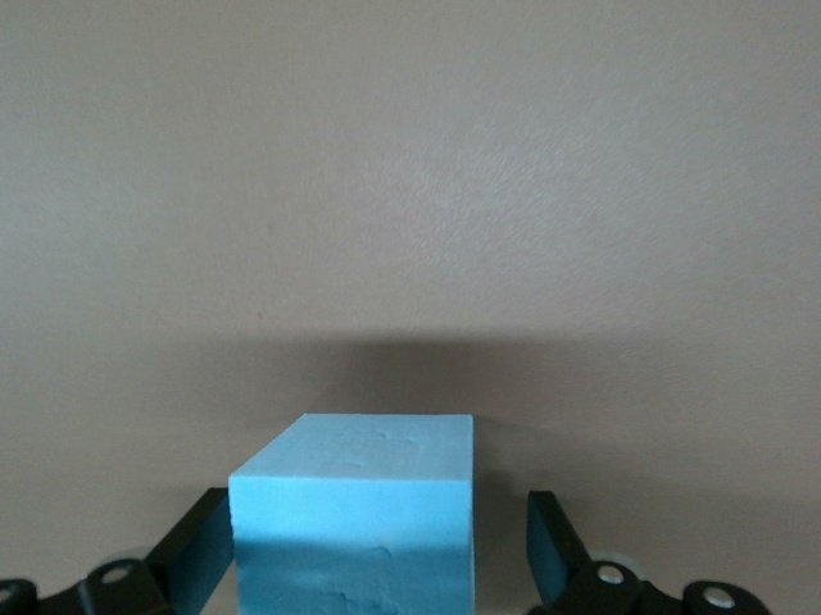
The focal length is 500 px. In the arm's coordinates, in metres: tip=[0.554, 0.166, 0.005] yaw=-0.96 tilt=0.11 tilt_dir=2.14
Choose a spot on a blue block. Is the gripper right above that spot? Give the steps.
Blue block: pixel (353, 513)
Spot straight below the gripper: (383, 500)
Gap right in the picture ~ 0.002 m
Gap up in the picture ~ 0.020 m (as if seen from straight overhead; perspective puts the point's pixel below the landing spot)
Picture right, in the arm's axes = (cos(yaw), sin(yaw)) = (cos(-0.96), sin(-0.96)) = (0.574, -0.819)
Picture up, in the arm's axes = (-sin(yaw), cos(yaw)) = (0.819, 0.574)
Move = gap right * picture right + gap up * picture up = 0.002 * (0.574, -0.819) + 0.020 * (0.819, 0.574) = (0.018, 0.010) m
Target = tip + move = (0.554, 0.166) + (0.018, 0.010) = (0.572, 0.176) m
Distance to move = sqrt(0.018**2 + 0.010**2) = 0.021 m
Lined up (within 0.02 m)? 0.021 >= 0.02, so no
